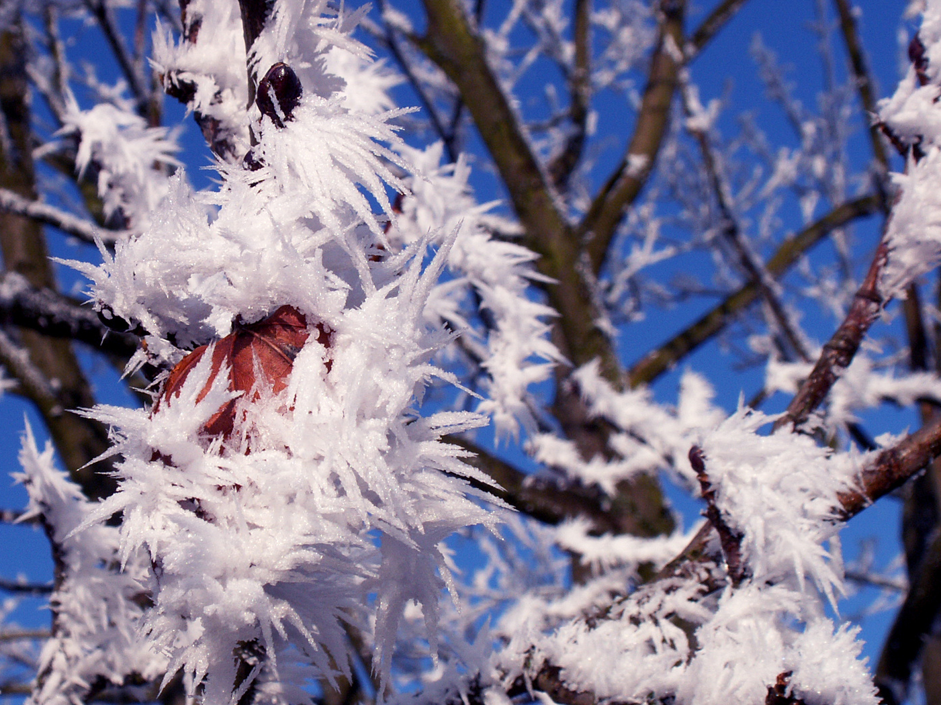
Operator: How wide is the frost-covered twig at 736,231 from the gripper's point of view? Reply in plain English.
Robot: The breadth of the frost-covered twig at 736,231 is about 0.015m.
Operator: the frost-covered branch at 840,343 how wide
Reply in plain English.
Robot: The estimated width of the frost-covered branch at 840,343 is 0.009m.
